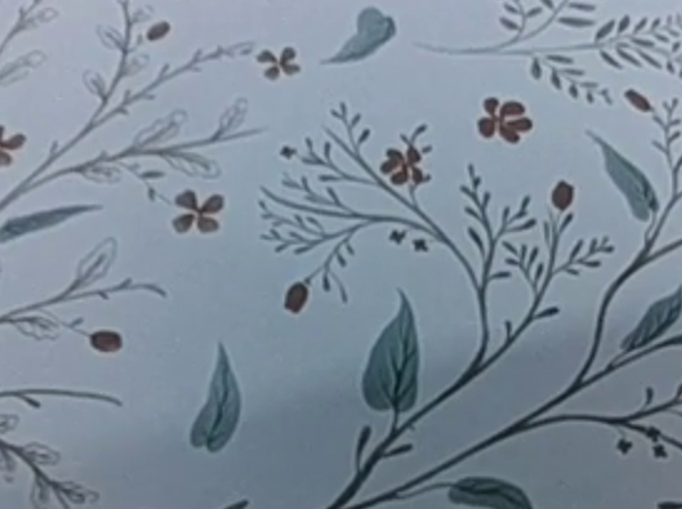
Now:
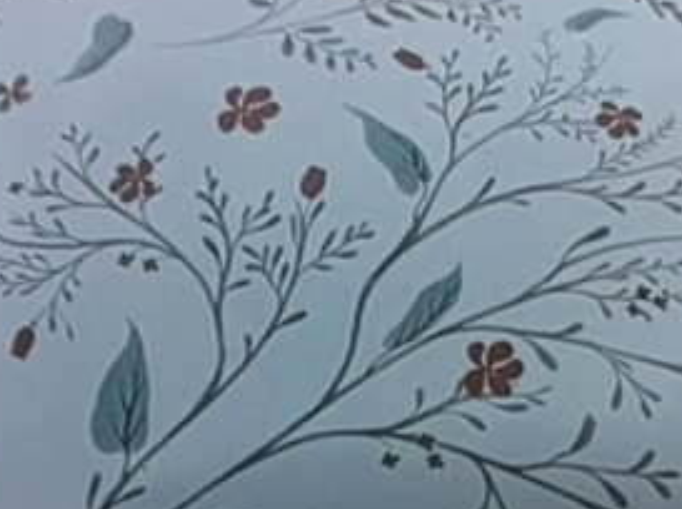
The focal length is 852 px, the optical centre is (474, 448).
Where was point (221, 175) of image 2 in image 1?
[483, 175]
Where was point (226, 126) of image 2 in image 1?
[485, 131]
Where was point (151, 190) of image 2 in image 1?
[419, 178]
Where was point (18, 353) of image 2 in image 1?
[291, 306]
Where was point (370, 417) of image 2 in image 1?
[609, 407]
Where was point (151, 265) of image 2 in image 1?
[420, 245]
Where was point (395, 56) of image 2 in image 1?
[626, 95]
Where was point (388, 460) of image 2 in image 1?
[622, 446]
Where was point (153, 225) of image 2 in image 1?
[422, 210]
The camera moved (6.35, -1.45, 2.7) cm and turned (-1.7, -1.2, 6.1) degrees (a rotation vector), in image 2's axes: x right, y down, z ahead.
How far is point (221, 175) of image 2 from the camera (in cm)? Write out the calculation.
In image 1: (483, 175)
Lens distortion: too large to triangulate
Depth ~ 20.4 cm
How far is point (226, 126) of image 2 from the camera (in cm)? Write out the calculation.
In image 1: (485, 131)
Lens distortion: too large to triangulate
Depth ~ 20.7 cm
